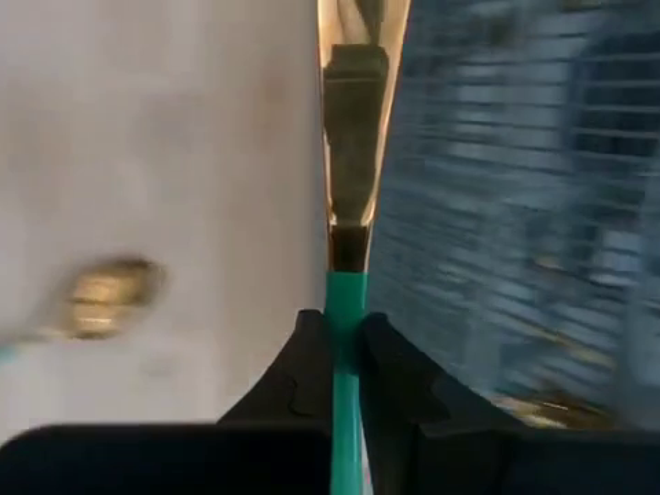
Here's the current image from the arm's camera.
- Find the distance between point x=36, y=439 and the camera. Round it.
- 3 cm.
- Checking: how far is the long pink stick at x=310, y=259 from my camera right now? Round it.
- No long pink stick in view.
- Which of these is closer to the viewer: point x=233, y=253 or the teal handle at x=344, y=294?
- The teal handle at x=344, y=294.
- How far is point x=17, y=360 from point x=190, y=96? Round it.
- 16 cm.
